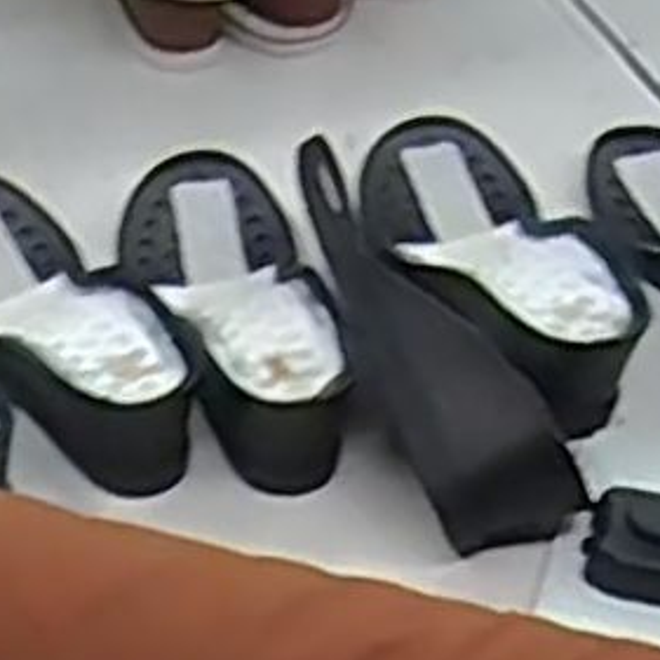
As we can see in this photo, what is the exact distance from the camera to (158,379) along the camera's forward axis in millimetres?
663

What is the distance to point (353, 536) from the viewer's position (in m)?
0.673

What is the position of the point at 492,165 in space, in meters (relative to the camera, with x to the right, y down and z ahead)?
(0.086, -0.088, 0.876)

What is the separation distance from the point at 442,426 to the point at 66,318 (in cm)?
18.3

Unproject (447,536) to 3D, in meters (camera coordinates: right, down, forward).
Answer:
(0.048, 0.085, 0.650)

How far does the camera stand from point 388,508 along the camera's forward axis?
0.676m

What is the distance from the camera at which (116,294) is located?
2.343 ft

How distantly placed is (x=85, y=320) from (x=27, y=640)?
1.357 ft

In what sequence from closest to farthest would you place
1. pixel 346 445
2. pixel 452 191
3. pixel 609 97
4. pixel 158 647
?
1. pixel 158 647
2. pixel 346 445
3. pixel 452 191
4. pixel 609 97

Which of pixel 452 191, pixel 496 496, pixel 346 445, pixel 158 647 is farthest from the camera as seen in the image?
pixel 452 191

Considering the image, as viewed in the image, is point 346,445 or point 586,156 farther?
point 586,156

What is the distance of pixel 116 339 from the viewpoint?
0.695 meters

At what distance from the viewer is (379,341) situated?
67.8cm

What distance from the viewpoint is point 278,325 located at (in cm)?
70.9

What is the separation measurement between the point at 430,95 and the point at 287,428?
0.351m

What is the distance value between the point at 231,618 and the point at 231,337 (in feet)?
1.317

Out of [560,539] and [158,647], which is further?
[560,539]

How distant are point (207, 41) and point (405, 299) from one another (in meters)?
0.356

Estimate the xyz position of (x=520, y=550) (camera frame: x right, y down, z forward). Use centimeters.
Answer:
(7.9, 9.2, 65.8)

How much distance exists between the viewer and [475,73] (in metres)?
1.022

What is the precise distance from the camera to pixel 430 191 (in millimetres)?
864

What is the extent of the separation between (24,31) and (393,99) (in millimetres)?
234

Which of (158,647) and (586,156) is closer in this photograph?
(158,647)
